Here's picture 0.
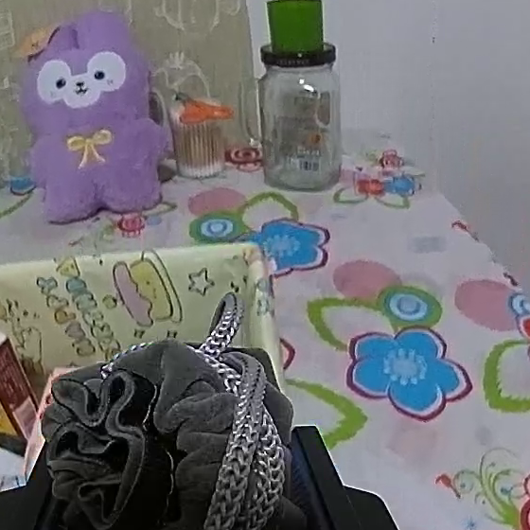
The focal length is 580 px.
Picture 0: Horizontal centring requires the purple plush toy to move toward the right.
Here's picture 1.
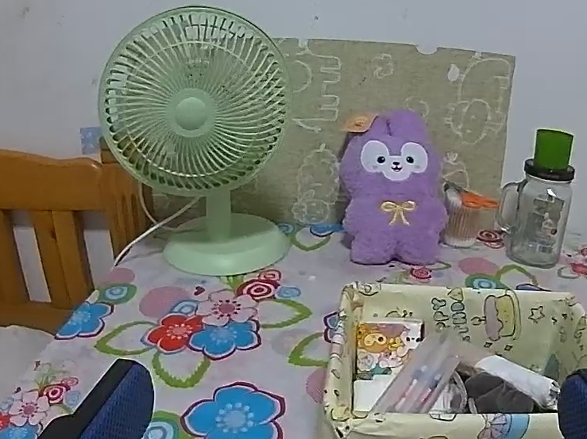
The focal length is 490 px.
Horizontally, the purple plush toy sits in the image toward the right.
